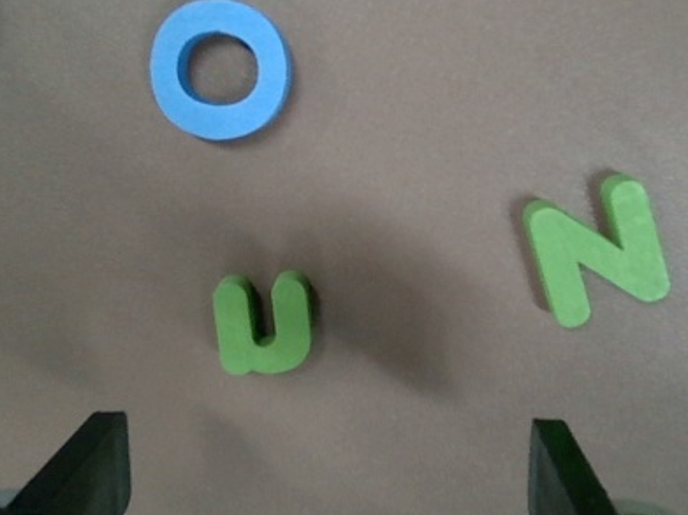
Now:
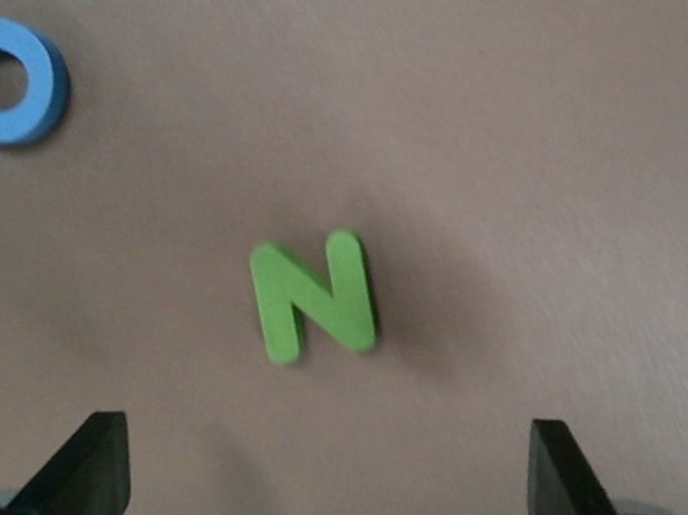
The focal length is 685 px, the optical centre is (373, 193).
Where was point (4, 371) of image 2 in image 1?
[264, 383]
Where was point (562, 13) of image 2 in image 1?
out of view
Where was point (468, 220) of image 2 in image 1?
out of view
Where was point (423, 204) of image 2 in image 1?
out of view
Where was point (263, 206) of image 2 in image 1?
[528, 167]
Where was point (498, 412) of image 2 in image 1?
out of view
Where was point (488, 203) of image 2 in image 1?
out of view
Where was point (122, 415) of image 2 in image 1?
on the gripper
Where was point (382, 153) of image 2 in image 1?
[654, 90]
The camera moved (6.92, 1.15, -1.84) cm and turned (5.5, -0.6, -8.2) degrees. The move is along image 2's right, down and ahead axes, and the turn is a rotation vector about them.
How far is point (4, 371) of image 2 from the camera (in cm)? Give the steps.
Match in image 1: (264, 383)
Lens distortion: small
Corrected for the turn = (264, 383) rotated by (-5.5, 0.6, 8.2) degrees = (237, 438)
Shift in x = 237 - 4 = 233 px
Pixels from centre = 237 - 373 = -136 px
Depth = (focal length × move right - pixels from centre × move ahead) / shift = (685 × 6.92 - (-136) × (-1.84)) / 233 = (4740.2 - 250.24) / 233 = 4489.96 / 233 = 19.3 cm
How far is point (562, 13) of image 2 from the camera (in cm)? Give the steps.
Match in image 1: out of view, so can't triangulate
Depth ≈ 18.0 cm
